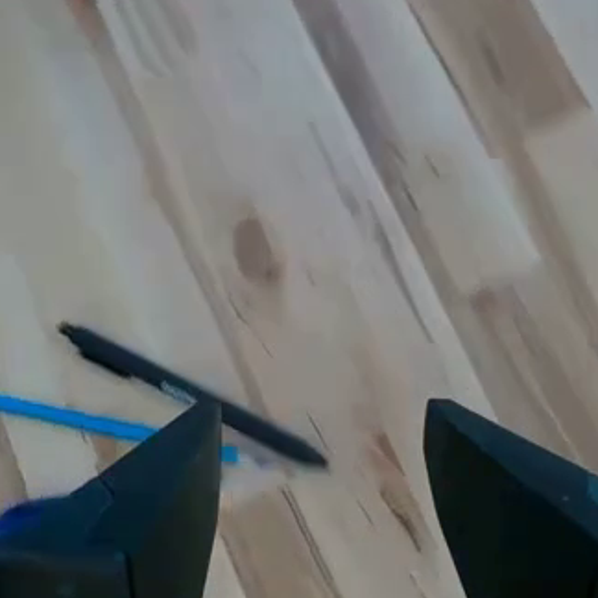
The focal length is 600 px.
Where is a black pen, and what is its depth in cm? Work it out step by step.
Pixel: (100, 349)
Edge pixels: (59, 329), (326, 466)
Size in the image = √((326 - 59)² + (466 - 329)²) = 300 px
Real size ≈ 14.5 cm
Depth = focal length × real size / size in the image = 600 × 14.5 / 300 = 29.0 cm
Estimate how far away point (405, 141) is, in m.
0.263
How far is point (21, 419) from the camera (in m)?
0.302
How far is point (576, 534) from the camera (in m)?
0.063
